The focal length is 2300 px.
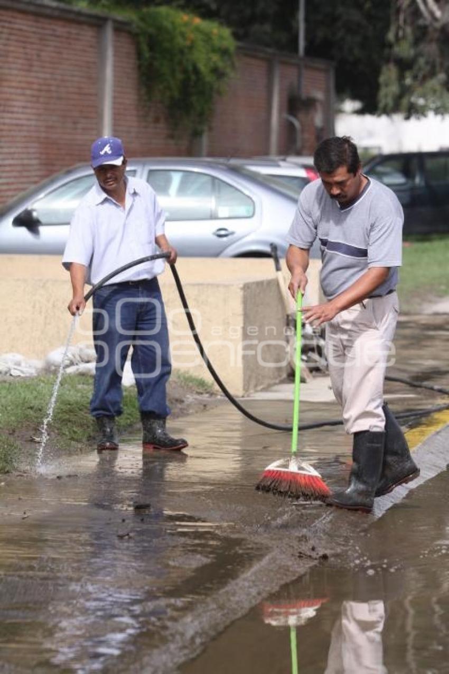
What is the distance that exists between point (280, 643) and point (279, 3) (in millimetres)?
54425

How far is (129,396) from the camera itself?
50.4ft

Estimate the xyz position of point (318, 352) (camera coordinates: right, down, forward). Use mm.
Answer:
(764, 124, 18635)

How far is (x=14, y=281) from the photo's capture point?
17598mm

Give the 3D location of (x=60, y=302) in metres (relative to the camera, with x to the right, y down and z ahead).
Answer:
(-1.24, -0.26, 17.41)

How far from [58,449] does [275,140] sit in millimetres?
42946

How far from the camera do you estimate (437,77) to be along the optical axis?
57737 mm

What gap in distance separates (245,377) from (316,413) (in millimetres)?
1299

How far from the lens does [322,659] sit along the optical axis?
25.8 ft

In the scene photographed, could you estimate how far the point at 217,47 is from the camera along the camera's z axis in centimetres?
4611

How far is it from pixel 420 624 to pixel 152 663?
1.33 m

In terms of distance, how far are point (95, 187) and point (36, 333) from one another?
436 cm

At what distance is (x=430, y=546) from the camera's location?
1023 cm

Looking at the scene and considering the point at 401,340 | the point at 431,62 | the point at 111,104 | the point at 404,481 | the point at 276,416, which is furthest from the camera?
the point at 431,62

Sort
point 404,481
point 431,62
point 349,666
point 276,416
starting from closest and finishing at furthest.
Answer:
point 349,666
point 404,481
point 276,416
point 431,62

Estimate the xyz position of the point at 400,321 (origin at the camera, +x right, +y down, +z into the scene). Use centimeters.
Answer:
(190, -17, 2494)

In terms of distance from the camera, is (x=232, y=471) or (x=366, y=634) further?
(x=232, y=471)

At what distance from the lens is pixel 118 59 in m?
41.5

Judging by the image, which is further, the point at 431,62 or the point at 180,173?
the point at 431,62

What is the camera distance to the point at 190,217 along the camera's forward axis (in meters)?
22.6

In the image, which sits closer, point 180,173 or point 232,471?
point 232,471

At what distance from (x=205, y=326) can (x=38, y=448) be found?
3.92m

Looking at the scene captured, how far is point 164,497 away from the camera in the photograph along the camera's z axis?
11.4 meters
